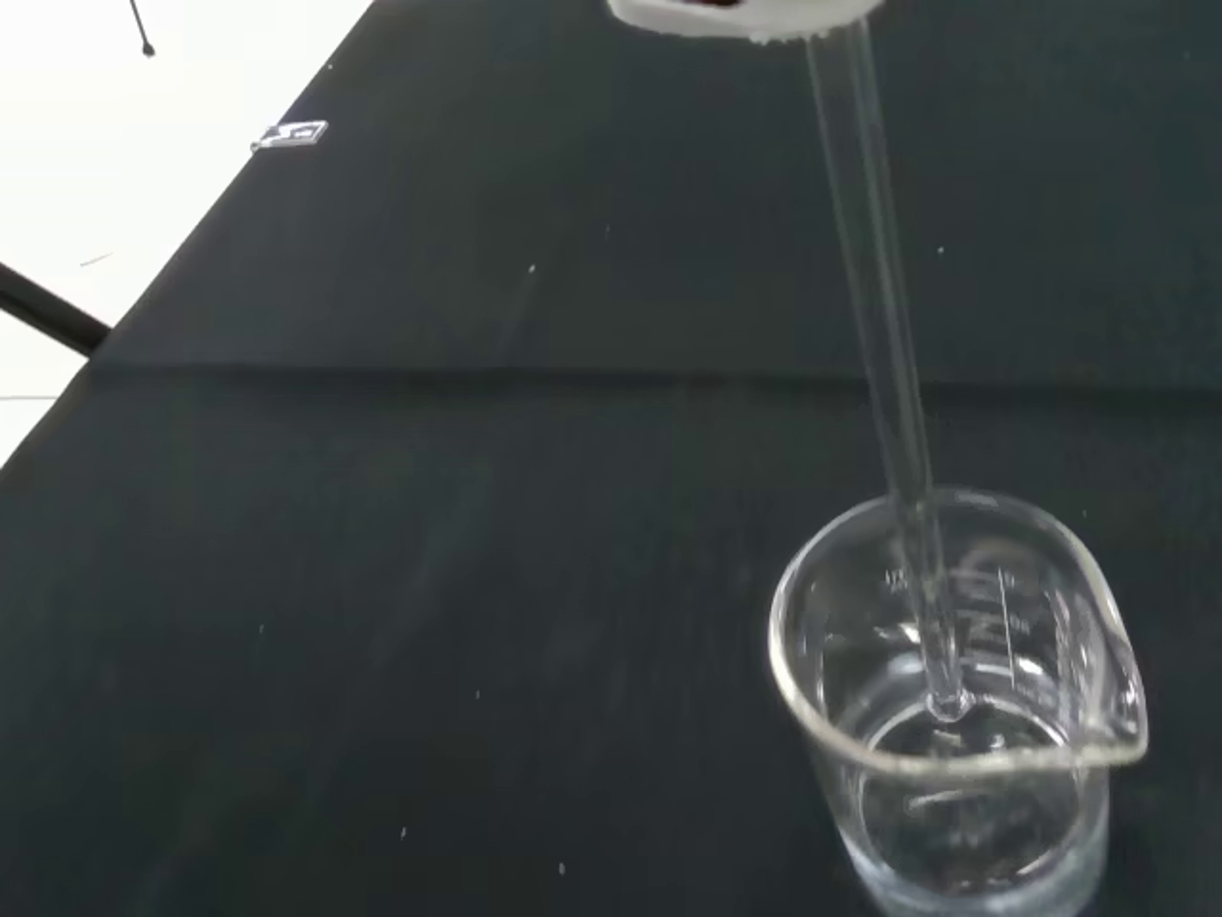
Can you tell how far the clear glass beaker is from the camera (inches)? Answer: 10.4
